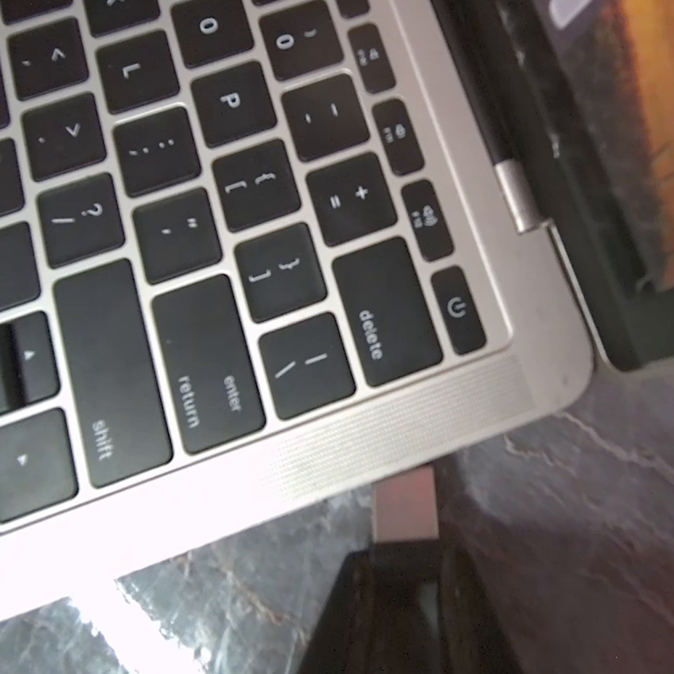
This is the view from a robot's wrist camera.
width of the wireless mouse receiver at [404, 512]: 1.2 centimetres
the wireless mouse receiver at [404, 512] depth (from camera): 9.5 centimetres
